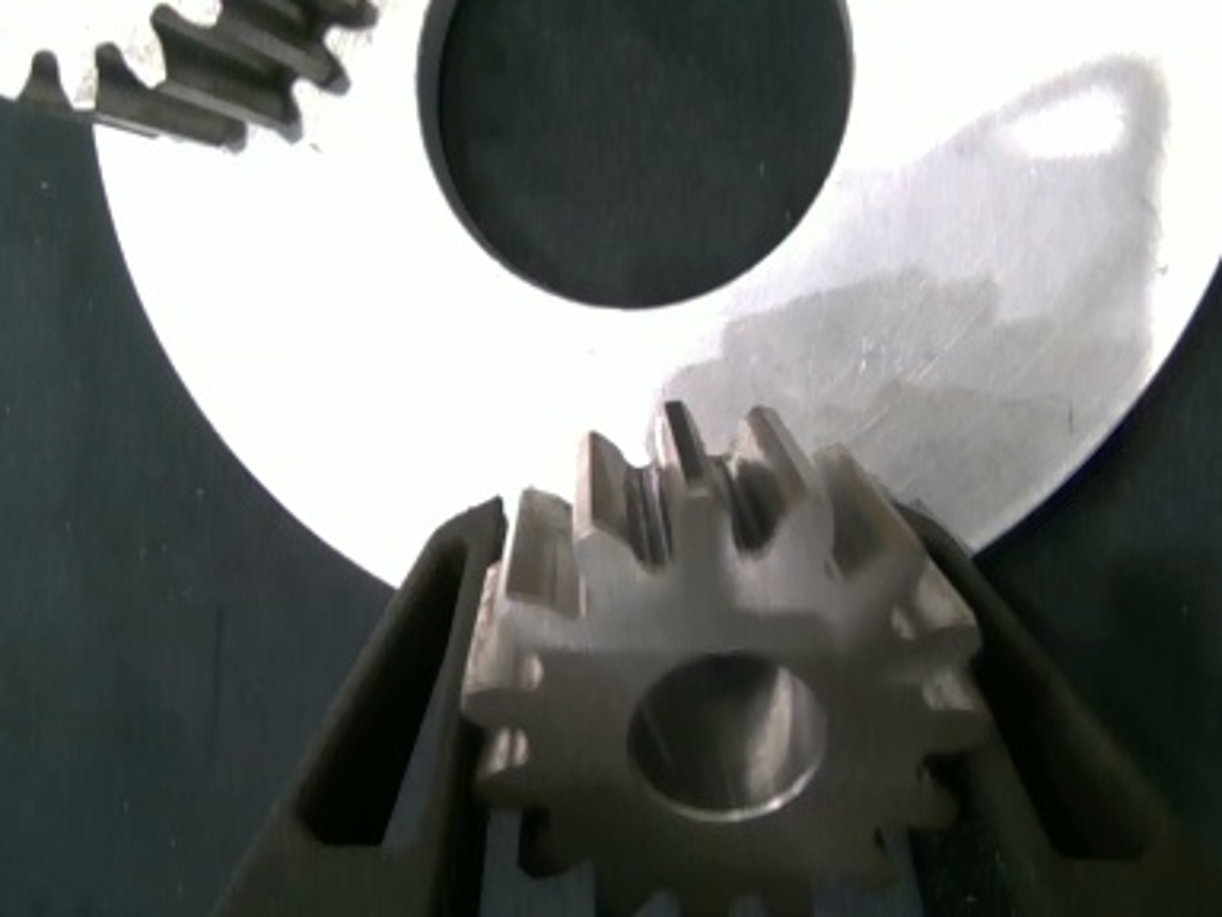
If the photo were read like a map with north at the top, which of the gear near column 717, row 695 or the silver disc near column 953, row 329 would be further north?
=> the silver disc
Suppose the robot picks up the silver disc near column 953, row 329, then the gear near column 717, row 695. Which way does its hand move between the picks, left or right?
=> left
A graduated filter darkens the photo progressively toward its bottom edge. Which of the gear near column 717, row 695 or the silver disc near column 953, row 329 gets darkened more?
=> the gear
To centre the silver disc near column 953, row 329 in the next shot, should the wrist yaw left or right?
=> right
